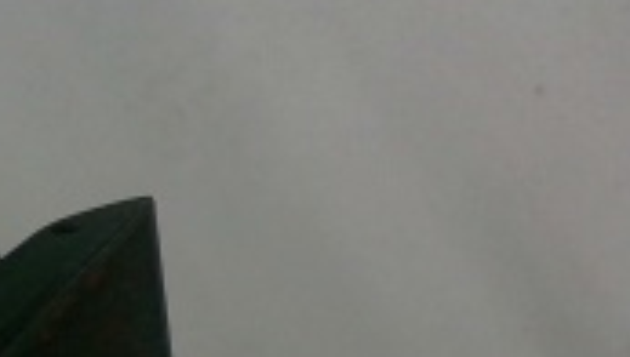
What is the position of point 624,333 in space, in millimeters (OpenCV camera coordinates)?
(87, 44, 213)

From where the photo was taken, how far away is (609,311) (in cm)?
21.5

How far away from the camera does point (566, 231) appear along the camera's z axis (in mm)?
220

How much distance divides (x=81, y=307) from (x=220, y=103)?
171 mm

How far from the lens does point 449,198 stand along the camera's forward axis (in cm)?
22.9

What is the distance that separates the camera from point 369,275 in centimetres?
23.2

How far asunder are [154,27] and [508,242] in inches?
4.99

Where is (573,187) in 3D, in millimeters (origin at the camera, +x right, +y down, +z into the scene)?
(75, 3, 220)

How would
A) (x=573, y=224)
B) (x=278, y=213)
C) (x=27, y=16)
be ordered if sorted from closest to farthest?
(x=573, y=224), (x=278, y=213), (x=27, y=16)

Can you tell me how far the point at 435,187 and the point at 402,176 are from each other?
0.010 metres

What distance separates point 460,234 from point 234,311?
7.1 cm

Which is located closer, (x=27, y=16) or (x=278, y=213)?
(x=278, y=213)

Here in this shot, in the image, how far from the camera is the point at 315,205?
0.238 m

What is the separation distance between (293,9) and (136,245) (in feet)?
0.537

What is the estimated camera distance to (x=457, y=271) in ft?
0.742

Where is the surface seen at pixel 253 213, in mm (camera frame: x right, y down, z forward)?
(-17, 10, 242)

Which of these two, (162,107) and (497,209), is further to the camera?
(162,107)

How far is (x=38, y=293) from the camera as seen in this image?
78 millimetres

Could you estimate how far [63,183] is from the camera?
0.258 m

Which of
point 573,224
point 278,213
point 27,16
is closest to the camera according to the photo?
point 573,224

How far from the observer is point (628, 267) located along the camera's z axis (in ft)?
0.704

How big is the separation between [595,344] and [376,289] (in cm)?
6.5
